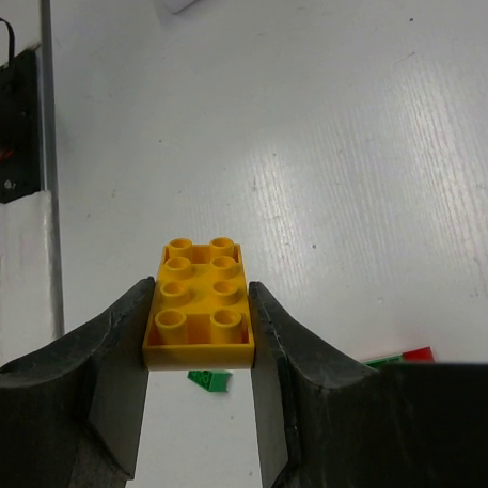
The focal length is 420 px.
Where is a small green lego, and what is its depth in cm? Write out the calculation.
Pixel: (211, 379)
Endpoints: (193, 381), (227, 381)
Span in the image = 227 − 193 = 34 px
Real span ≈ 2.9 cm
Distance from the camera = focal length × real span ÷ span in the image = 420 × 2.9 ÷ 34 = 35.8 cm
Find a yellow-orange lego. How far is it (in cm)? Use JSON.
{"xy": [200, 317], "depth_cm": 12.9}
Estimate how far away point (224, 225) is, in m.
0.37
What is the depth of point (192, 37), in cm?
42.6
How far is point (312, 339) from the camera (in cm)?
9.4
